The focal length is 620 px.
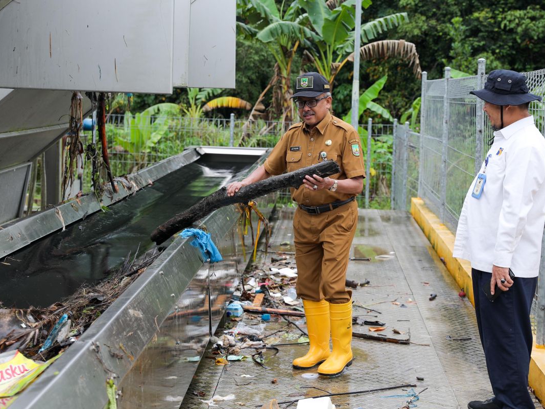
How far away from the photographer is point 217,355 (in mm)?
4911

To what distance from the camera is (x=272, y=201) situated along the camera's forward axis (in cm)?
1021

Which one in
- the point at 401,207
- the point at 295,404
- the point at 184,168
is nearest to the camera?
the point at 295,404

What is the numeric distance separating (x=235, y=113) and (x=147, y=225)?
15681mm

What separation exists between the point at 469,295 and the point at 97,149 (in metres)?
4.15

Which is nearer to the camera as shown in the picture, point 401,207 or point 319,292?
point 319,292

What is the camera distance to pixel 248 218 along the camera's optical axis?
576 centimetres

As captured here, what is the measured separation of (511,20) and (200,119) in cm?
1081

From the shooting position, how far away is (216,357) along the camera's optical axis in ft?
15.9

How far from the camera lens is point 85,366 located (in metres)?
2.35

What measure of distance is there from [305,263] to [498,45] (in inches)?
663

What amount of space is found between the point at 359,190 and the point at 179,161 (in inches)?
254

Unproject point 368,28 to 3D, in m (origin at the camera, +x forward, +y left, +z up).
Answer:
(14.98, -2.31, 4.22)

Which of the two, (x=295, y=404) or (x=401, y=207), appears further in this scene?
(x=401, y=207)

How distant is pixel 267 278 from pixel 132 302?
412cm

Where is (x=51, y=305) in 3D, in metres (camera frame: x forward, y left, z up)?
(3.88, 1.37, -0.62)

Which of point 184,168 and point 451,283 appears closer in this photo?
point 451,283

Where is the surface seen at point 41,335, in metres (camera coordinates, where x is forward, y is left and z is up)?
(3.24, 1.19, -0.68)

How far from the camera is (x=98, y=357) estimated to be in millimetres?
2462

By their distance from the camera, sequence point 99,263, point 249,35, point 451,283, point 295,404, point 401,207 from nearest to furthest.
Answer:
point 295,404, point 99,263, point 451,283, point 401,207, point 249,35

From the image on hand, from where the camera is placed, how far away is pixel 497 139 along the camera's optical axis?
362cm

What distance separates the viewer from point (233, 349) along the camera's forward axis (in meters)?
5.02

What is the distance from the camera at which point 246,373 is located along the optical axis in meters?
4.59
